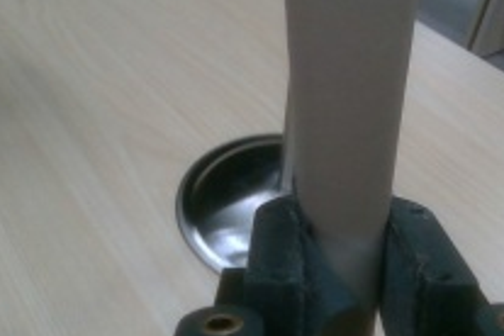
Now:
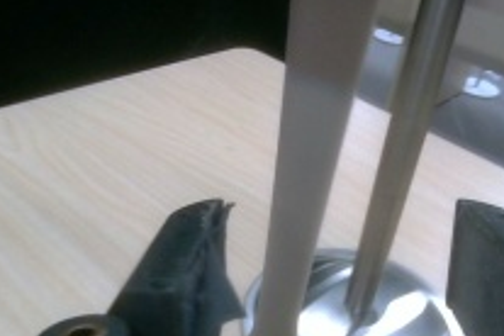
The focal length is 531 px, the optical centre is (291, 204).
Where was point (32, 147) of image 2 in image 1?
[38, 18]
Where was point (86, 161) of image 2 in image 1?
[84, 35]
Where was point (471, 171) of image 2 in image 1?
[480, 82]
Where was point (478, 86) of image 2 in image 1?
out of view
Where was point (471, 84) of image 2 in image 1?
out of view
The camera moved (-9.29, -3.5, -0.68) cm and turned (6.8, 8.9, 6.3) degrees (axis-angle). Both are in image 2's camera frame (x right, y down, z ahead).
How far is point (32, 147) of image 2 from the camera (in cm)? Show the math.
In image 1: (38, 18)
Lens distortion: small
Corrected for the turn = (38, 18) rotated by (-6.8, -8.9, -6.3) degrees = (-79, 107)
Parallax in x = -79 - 32 = -111 px
Pixels from centre = -79 - 291 = -370 px
Depth = (focal length * move right - pixels from centre * move ahead) / parallax = (531 * (-9.29) - (-370) * (-0.68)) / (-111) = (-4932.99 - 251.6) / (-111) = -5184.59 / (-111) = 46.7 cm
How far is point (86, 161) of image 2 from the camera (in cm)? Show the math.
In image 1: (84, 35)
Lens distortion: small
Corrected for the turn = (84, 35) rotated by (-6.8, -8.9, -6.3) degrees = (-25, 121)
Parallax in x = -25 - 86 = -111 px
Pixels from centre = -25 - 291 = -316 px
Depth = (focal length * move right - pixels from centre * move ahead) / parallax = (531 * (-9.29) - (-316) * (-0.68)) / (-111) = (-4932.99 - 214.88) / (-111) = -5147.87 / (-111) = 46.4 cm
